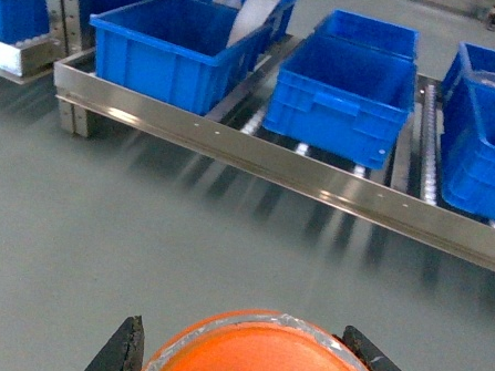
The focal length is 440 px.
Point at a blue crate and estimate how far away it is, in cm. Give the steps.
Position in the image: (344, 94)
Edge pixels: (280, 73), (405, 120)
Apparent size = sqrt((405 - 280)^2 + (120 - 73)^2) = 134 px
Real size: about 30.6 cm
Distance = focal length * real size / apparent size = 440 * 30.6 / 134 = 100.5 cm
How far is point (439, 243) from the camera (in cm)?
101.1
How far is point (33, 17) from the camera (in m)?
1.382
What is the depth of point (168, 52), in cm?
106.7
